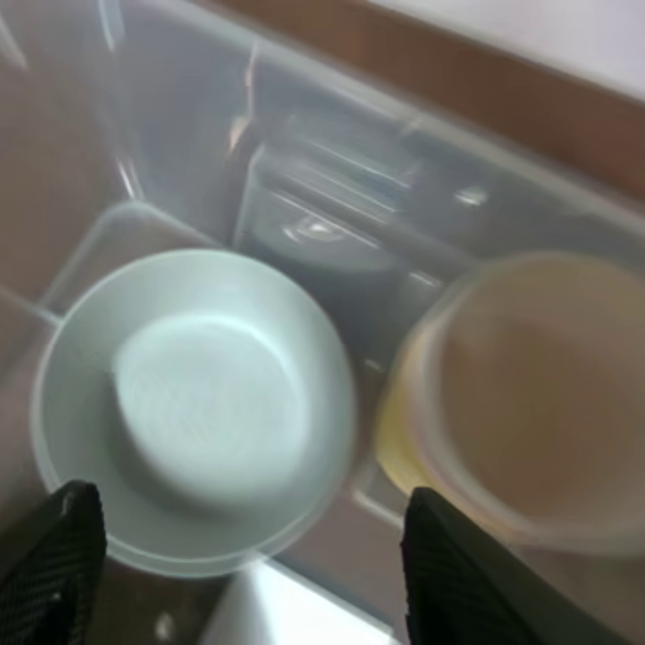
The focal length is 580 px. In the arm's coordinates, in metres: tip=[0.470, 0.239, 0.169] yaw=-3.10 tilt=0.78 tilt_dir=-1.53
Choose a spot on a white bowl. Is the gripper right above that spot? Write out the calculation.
White bowl: at (192, 405)
Spot straight below the gripper: (248, 534)
Error right in the picture ~ -0.026 m
Error up in the picture ~ 0.056 m
Picture right, in the arm's axes = (cos(yaw), sin(yaw)) = (cos(-3.10), sin(-3.10)) = (-0.999, -0.042)
Picture up, in the arm's axes = (-sin(yaw), cos(yaw)) = (0.042, -0.999)
Move = error right * picture right + error up * picture up = -0.026 * (-0.999, -0.042) + 0.056 * (0.042, -0.999) = (0.028, -0.055) m
Target = tip + move = (0.470, 0.239) + (0.028, -0.055) = (0.498, 0.184) m
Length of the move = sqrt(0.028**2 + (-0.055)**2) = 0.062 m
Lined up (within 0.02 m)? 0.062 >= 0.02, so no
